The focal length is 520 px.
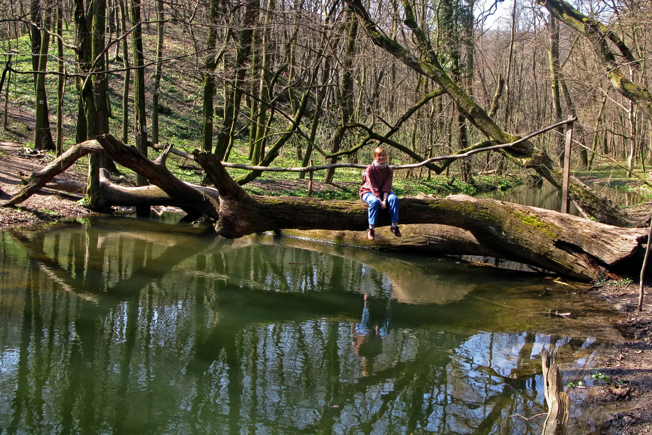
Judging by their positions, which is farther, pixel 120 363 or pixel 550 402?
pixel 120 363

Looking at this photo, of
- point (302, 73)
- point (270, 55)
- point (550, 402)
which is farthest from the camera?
point (270, 55)

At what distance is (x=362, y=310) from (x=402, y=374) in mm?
2084

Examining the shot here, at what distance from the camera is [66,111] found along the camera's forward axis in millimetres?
24406

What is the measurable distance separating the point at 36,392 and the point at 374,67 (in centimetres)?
1605

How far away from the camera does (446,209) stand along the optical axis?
29.2 feet

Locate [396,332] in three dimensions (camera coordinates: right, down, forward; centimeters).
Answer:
(86, 141, 635)

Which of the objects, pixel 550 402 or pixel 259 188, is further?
pixel 259 188

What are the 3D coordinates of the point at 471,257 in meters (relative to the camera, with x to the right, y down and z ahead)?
(3.11, 0.85, 11.12)

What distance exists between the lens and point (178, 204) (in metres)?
12.6

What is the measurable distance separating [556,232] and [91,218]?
10408mm

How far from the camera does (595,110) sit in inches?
938

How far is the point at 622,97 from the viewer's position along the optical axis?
22.1 m

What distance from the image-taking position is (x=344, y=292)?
8.04 meters

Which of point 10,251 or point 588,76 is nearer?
point 10,251

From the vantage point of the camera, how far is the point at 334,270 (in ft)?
31.1

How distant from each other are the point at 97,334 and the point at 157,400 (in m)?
1.70

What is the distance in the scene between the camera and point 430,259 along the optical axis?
1084 cm

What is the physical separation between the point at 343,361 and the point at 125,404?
2135mm

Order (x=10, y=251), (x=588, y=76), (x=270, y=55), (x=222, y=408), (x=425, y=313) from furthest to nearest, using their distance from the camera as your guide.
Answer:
(x=270, y=55)
(x=588, y=76)
(x=10, y=251)
(x=425, y=313)
(x=222, y=408)

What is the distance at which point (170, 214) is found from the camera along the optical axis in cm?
1482

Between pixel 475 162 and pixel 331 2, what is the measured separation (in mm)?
14826

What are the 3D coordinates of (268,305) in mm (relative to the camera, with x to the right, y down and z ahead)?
(-796, 1220, 7184)
